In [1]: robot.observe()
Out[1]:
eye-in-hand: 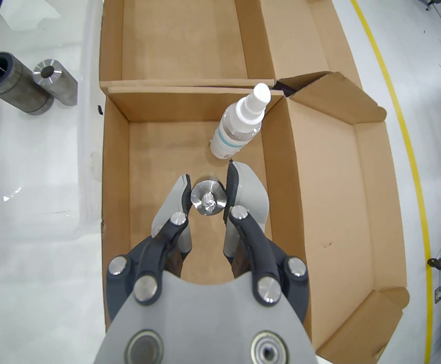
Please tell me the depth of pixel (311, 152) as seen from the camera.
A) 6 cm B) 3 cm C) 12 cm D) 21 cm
D
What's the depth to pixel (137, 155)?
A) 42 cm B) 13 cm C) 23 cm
C
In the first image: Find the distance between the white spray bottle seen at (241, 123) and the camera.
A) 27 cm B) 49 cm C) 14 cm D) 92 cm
C
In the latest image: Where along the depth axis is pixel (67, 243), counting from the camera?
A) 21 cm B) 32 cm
A
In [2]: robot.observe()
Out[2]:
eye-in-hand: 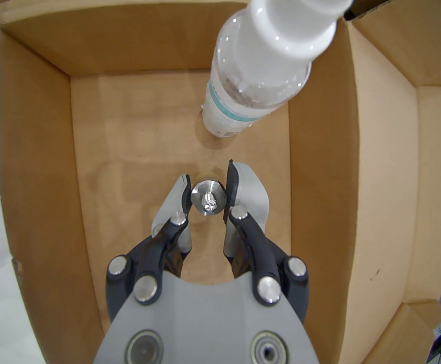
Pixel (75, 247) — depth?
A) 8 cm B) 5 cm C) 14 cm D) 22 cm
C
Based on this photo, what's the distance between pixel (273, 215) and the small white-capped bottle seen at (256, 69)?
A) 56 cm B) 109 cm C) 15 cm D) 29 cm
C
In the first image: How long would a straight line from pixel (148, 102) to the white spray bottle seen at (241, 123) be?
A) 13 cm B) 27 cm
A
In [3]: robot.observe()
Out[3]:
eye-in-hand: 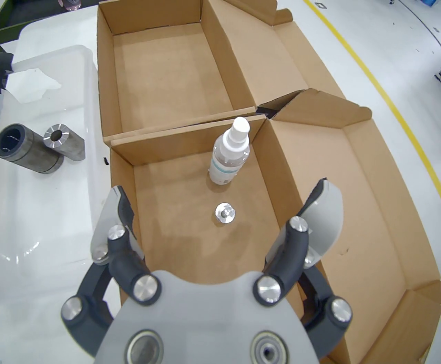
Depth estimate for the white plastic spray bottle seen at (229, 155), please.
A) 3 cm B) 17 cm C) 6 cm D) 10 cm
B
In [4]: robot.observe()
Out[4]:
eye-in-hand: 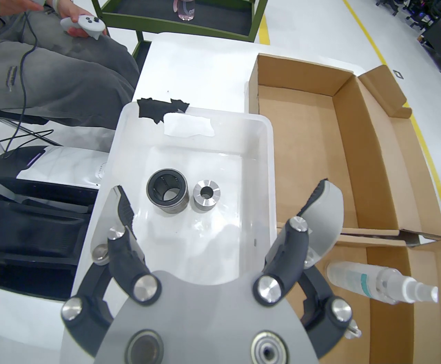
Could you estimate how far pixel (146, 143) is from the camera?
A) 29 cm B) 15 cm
A
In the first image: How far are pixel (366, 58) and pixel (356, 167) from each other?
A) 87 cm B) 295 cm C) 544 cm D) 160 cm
D
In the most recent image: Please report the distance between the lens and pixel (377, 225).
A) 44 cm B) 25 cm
B
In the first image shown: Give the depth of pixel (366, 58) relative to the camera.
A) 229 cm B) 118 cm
B
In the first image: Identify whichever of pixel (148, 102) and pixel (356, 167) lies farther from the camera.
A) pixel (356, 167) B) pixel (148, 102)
A
